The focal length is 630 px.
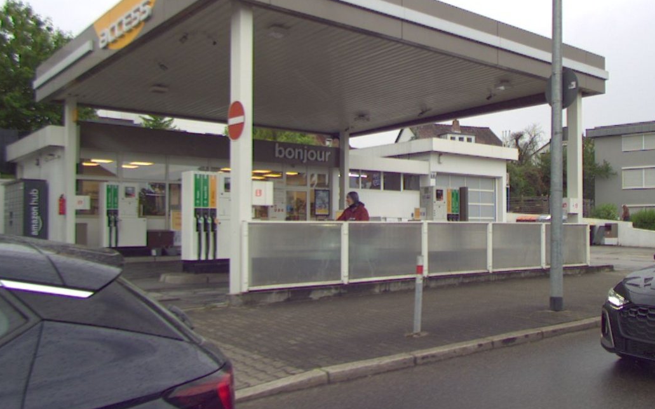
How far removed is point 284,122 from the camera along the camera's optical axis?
21.5 metres

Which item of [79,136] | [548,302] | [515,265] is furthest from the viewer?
[79,136]

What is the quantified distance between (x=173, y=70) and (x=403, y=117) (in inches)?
326

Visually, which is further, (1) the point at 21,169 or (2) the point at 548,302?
(1) the point at 21,169

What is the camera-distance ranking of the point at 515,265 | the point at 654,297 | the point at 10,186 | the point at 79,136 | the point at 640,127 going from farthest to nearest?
1. the point at 640,127
2. the point at 10,186
3. the point at 79,136
4. the point at 515,265
5. the point at 654,297

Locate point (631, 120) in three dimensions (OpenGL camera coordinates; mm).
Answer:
(26553, 7059, -53274)

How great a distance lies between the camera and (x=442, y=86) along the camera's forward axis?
16360 mm

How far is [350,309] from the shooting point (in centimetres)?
897

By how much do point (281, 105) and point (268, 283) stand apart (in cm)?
991

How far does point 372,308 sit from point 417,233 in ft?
9.60

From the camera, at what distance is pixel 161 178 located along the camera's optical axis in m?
19.4

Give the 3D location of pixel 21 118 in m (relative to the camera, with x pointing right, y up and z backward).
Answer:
(-12.03, 3.27, -25.84)

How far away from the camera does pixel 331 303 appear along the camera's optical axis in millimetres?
9556

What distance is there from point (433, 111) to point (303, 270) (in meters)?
11.0

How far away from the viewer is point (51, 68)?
15992 millimetres

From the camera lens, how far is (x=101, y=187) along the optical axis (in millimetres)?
17827

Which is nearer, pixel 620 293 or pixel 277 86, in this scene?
pixel 620 293

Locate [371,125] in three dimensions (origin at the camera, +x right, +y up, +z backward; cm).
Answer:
(155, 264, -2190)

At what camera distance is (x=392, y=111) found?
63.8 feet

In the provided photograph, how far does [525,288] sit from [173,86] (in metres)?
9.96

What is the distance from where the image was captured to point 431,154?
84.3 feet

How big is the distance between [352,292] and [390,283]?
0.86 m

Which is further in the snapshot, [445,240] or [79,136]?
[79,136]
